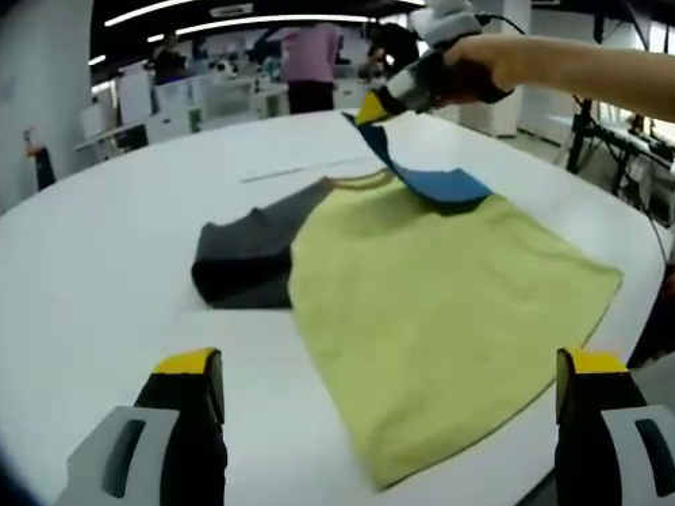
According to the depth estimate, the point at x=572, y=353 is 72 millimeters from the camera.
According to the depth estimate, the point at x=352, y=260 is 311 millimeters from the camera.
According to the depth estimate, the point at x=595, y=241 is 308 millimeters from the camera.
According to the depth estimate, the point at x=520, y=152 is 654 millimeters from the camera.
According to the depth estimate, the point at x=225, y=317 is 260 millimeters from the camera.
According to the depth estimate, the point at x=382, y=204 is 408 millimeters from the camera.
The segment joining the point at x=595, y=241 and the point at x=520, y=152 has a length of 456 millimeters.
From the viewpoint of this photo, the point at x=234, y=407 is 187 millimeters away.
